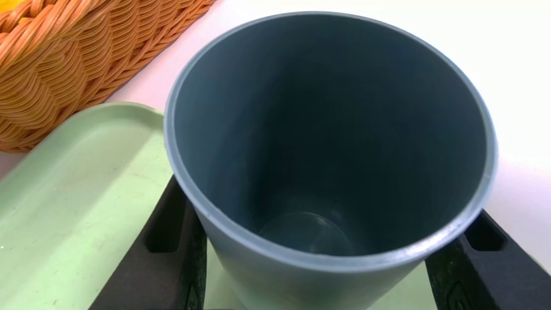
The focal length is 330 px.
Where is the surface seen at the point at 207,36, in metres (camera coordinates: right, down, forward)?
(-0.054, -0.094, 0.265)

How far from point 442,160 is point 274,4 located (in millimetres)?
250

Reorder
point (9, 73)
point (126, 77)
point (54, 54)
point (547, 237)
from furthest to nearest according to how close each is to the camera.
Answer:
point (126, 77), point (547, 237), point (54, 54), point (9, 73)

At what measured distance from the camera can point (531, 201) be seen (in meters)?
0.188

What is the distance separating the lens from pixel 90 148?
192mm

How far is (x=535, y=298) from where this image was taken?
0.234 ft

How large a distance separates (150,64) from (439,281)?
0.746ft

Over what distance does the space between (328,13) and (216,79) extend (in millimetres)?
38

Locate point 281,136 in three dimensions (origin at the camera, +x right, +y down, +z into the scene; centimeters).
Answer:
(0.2, -0.7, 13.7)

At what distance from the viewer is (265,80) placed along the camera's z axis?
0.113 metres

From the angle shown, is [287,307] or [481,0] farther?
[481,0]

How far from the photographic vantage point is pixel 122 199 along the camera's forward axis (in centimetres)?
17.5

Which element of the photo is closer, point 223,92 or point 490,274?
point 490,274

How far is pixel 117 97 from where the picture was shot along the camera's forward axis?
222 mm

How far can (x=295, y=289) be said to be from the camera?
73mm

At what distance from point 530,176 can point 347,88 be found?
159mm

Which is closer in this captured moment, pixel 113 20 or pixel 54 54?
pixel 54 54

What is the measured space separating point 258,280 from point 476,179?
0.055 metres

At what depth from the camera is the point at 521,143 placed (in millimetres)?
214

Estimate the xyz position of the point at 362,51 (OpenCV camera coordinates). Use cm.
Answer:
(2.7, -3.2, 10.4)

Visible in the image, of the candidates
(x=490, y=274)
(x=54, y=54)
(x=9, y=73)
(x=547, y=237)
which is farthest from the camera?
(x=547, y=237)

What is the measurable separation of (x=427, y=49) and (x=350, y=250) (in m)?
0.105

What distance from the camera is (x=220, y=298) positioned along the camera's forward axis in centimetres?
14.8
